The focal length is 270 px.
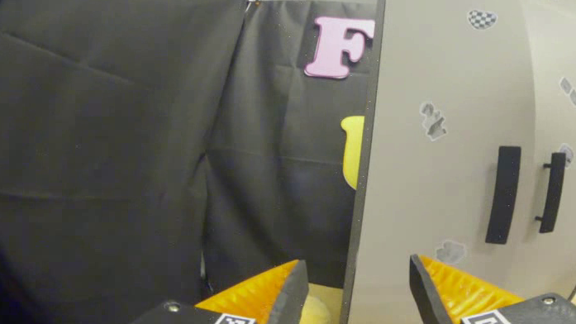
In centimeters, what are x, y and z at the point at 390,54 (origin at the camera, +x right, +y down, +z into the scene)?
(17.5, -21.6, 40.2)

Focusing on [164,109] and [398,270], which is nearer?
[398,270]

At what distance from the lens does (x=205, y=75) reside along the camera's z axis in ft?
3.075

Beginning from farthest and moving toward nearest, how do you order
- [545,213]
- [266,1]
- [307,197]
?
1. [266,1]
2. [307,197]
3. [545,213]

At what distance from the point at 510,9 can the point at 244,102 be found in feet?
2.954

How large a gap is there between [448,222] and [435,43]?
0.334 m

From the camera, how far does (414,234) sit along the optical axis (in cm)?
38.0

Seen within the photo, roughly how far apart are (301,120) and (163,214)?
62.0cm

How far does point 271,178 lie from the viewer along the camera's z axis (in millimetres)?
957

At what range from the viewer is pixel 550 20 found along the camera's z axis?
9.70 inches

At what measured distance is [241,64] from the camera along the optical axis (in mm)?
1004

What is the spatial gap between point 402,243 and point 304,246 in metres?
0.583

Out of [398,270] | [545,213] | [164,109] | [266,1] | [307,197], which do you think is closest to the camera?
[545,213]

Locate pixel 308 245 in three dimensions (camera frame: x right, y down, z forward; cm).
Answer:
(6.1, 34.8, 92.2)

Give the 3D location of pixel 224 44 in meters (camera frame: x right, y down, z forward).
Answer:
(-0.295, -0.541, 0.994)

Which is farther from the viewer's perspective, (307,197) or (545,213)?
(307,197)

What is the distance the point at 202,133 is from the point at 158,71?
30.3 cm

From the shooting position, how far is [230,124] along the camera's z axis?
3.204 feet

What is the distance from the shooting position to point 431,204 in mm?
361

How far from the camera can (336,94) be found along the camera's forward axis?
92.3 cm

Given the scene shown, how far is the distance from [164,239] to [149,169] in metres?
0.259

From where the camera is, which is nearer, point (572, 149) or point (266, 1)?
point (572, 149)

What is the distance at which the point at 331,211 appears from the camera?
0.898 m
